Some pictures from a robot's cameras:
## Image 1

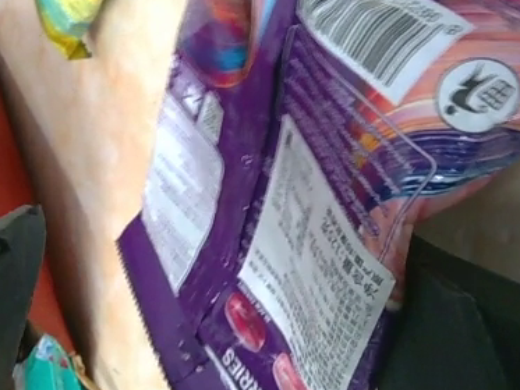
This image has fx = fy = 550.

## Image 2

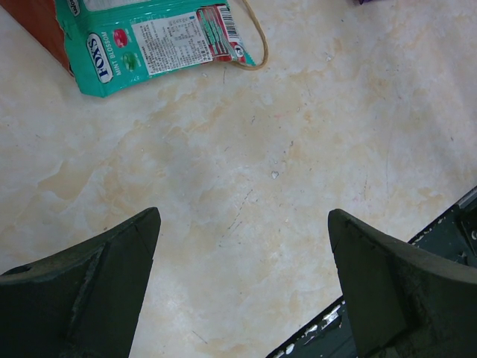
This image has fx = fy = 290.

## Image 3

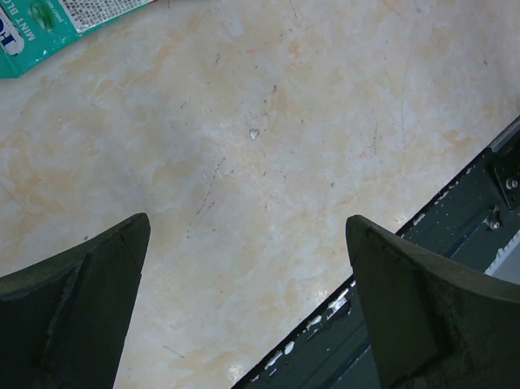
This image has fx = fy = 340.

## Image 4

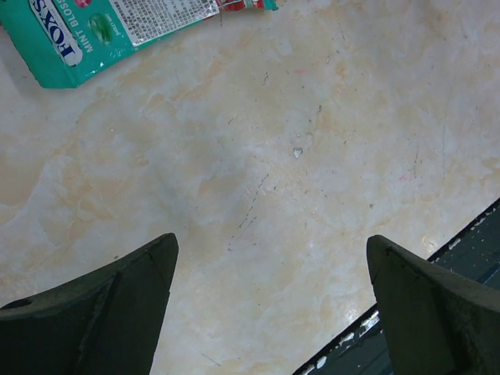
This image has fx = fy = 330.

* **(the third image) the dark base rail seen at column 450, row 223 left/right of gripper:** right
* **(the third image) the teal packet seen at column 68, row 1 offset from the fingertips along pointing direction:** 5 inches
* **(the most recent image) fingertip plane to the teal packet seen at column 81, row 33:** 5 inches
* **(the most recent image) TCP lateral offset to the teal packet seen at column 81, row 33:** left: 4 inches
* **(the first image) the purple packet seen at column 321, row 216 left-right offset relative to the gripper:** right: 1 inch
